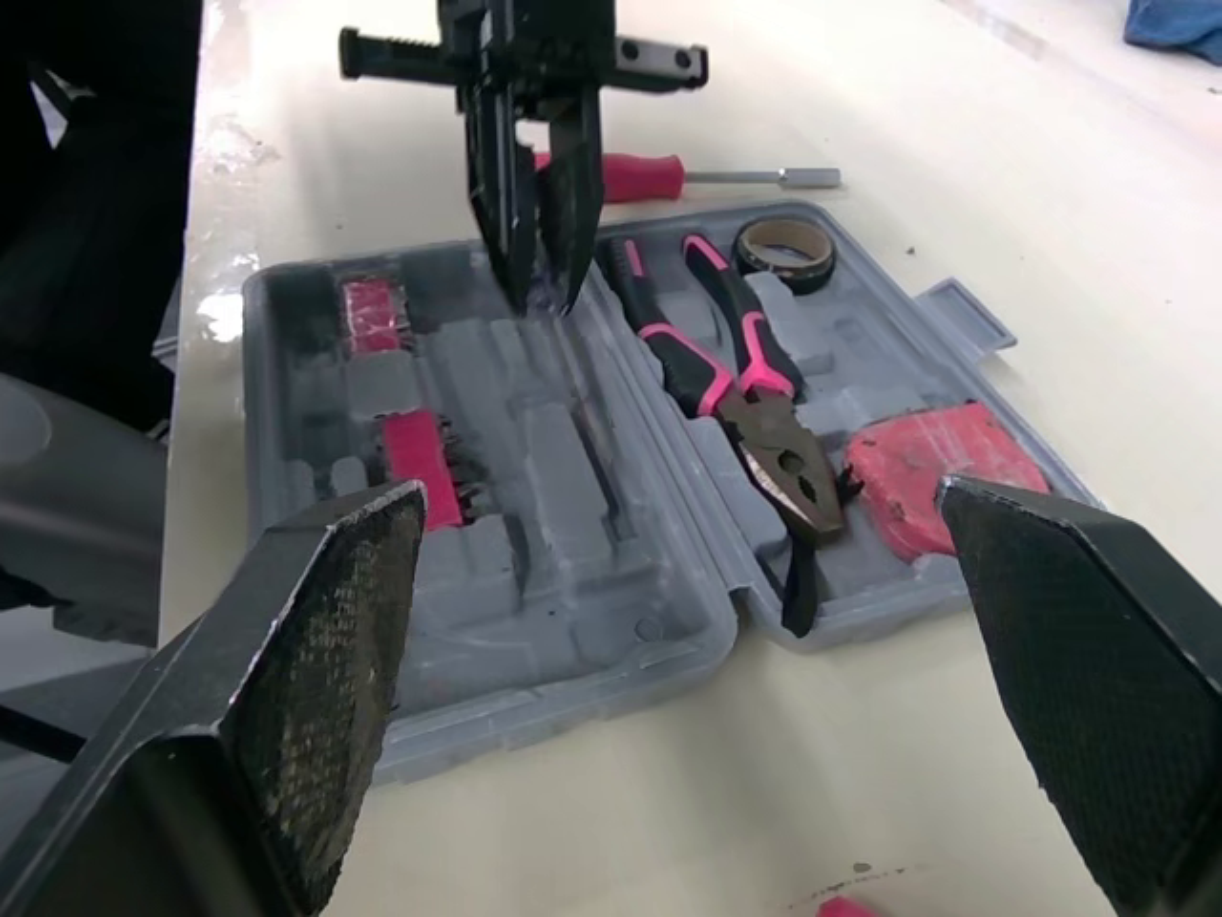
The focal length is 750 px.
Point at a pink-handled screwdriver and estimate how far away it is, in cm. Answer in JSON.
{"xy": [638, 178], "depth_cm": 35.3}
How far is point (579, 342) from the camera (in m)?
0.271
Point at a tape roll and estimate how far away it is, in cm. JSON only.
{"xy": [787, 247], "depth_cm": 32.3}
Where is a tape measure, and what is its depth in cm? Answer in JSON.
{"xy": [946, 461], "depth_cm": 23.8}
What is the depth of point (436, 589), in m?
0.205
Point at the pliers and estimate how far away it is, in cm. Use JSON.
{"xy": [779, 447], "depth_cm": 24.0}
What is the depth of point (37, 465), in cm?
34.1
